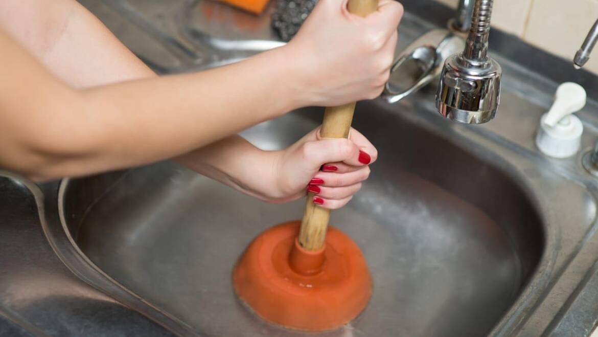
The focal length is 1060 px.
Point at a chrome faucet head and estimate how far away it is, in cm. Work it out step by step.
Location: (468, 90)
Edge pixels: (456, 120), (488, 57)
Apparent span = √((488 - 456)² + (120 - 57)²) = 71 px
Actual span ≈ 5.9 cm
Distance = focal length · actual span / apparent span = 1060 · 5.9 / 71 = 88.1 cm
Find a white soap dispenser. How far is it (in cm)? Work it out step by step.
Location: (562, 122)
Edge pixels: (552, 156), (574, 83)
Apparent span = √((574 - 552)² + (156 - 83)²) = 76 px
Actual span ≈ 7.6 cm
Distance = focal length · actual span / apparent span = 1060 · 7.6 / 76 = 106.0 cm
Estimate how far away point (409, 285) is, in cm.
110.3
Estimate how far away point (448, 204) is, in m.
1.155
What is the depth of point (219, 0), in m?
1.266
